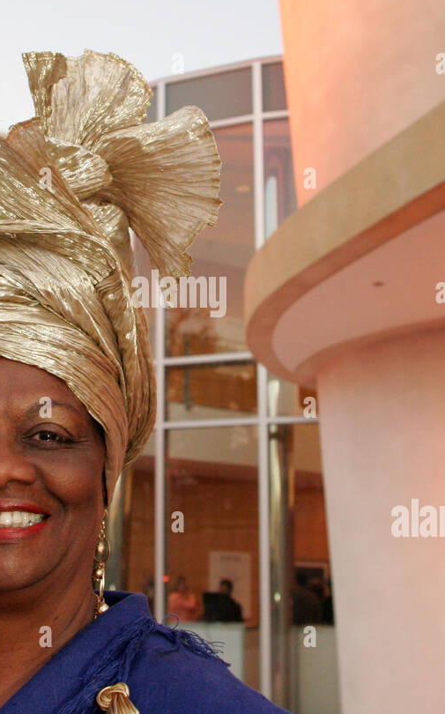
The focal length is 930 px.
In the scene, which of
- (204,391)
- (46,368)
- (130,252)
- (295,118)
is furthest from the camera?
(204,391)

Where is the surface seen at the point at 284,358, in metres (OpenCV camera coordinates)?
(0.51, 0.01, 7.79)

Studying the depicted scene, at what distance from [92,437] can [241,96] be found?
1120 cm

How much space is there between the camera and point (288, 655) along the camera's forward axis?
9887 millimetres

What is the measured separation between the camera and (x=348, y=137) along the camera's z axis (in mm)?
7190

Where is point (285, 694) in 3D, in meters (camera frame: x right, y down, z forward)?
(0.66, 3.54, 9.86)

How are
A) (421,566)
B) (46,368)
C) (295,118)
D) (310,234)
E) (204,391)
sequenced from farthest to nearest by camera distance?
(204,391) → (295,118) → (421,566) → (310,234) → (46,368)

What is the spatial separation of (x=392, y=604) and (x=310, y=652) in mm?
3177

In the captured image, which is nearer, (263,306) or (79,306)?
(79,306)

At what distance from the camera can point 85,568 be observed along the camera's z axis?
140 cm

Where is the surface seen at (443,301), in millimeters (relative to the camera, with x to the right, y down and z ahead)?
(1438, -360, 6106)

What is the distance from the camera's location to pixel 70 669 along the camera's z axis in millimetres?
1267

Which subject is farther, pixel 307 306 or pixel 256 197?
pixel 256 197

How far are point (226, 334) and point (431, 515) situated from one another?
16.6 ft

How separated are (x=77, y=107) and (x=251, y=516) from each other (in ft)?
31.0

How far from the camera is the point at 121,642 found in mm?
1301

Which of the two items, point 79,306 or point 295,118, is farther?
point 295,118

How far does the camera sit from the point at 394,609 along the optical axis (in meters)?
6.83

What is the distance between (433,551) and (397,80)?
3.39 m

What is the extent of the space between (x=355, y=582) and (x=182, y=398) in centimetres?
459

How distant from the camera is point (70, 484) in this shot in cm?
131

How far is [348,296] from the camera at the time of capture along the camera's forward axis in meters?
5.99

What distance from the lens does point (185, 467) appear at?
11.2 metres
